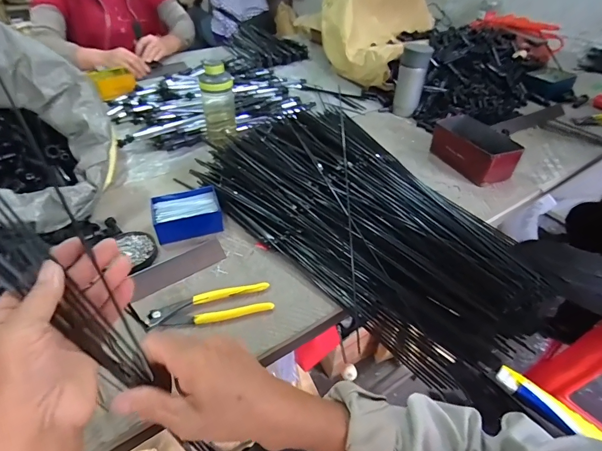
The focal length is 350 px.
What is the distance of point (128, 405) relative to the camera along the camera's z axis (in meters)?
0.241

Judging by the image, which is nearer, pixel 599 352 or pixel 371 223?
pixel 371 223

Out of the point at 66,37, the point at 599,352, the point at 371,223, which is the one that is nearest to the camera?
the point at 371,223

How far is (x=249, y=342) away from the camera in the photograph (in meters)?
0.451

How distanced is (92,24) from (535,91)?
160.6 cm

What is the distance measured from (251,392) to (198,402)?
3.8 centimetres

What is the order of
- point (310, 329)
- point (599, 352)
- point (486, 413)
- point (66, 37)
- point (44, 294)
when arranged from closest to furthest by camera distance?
point (44, 294) → point (310, 329) → point (599, 352) → point (486, 413) → point (66, 37)

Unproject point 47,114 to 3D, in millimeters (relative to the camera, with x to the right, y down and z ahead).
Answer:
(-446, -194, 618)

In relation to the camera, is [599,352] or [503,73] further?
[503,73]

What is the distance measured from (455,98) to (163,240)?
89.0cm

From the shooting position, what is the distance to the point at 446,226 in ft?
1.620

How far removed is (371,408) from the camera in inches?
11.60

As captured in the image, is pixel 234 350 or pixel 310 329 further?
pixel 310 329

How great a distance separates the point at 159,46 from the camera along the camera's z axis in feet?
4.212

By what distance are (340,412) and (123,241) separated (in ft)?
1.512

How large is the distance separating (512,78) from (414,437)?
1.308m

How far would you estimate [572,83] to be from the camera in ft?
3.887

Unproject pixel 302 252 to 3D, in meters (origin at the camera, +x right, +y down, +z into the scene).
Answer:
(0.002, 0.042, 0.555)

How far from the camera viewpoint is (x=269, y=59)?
4.280 ft

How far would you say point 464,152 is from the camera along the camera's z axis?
75.3 centimetres

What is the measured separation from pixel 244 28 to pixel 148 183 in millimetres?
1071

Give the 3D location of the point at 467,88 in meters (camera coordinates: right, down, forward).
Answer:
(0.495, -0.408, 1.049)

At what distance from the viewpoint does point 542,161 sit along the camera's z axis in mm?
810
